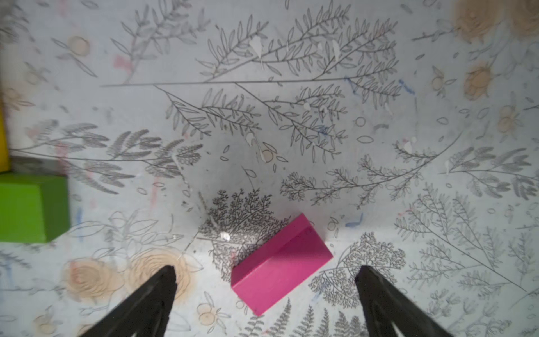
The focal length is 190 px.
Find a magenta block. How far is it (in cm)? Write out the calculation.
Position in the image: (294, 253)
Endpoints: (240, 297), (318, 235)
Apparent span = sqrt((318 - 240)^2 + (297 - 235)^2) = 100 px
Real span ≈ 6.0 cm
Distance from the camera = focal length * real span / apparent span = 190 * 6.0 / 100 = 11.4 cm
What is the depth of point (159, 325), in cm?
8.2
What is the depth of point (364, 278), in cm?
9.0
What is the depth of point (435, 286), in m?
0.15
